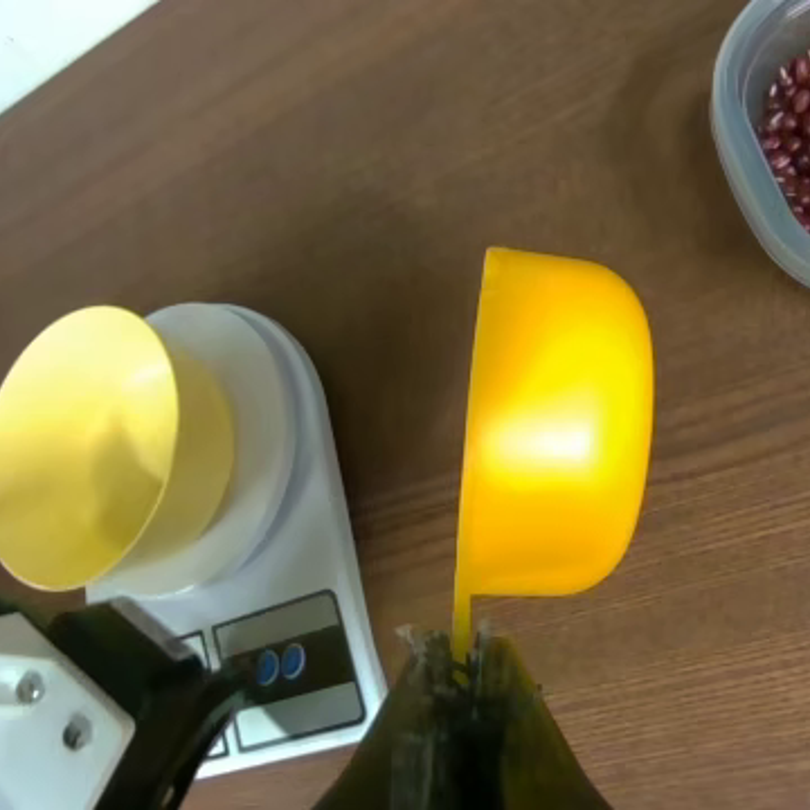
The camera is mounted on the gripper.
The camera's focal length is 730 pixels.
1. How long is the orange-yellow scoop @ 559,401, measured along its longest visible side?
47 mm
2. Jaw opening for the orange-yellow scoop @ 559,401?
25 mm
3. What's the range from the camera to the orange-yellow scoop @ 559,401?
94 mm
